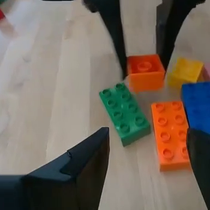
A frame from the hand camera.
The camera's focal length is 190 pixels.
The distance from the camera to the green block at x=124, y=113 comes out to 19.5 centimeters.
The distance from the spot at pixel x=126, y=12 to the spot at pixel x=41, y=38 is 15.0 centimeters.
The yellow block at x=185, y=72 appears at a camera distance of 20.8 centimeters.
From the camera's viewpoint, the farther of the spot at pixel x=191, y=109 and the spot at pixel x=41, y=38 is the spot at pixel x=41, y=38.
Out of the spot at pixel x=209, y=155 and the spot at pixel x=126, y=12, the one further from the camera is the spot at pixel x=126, y=12.
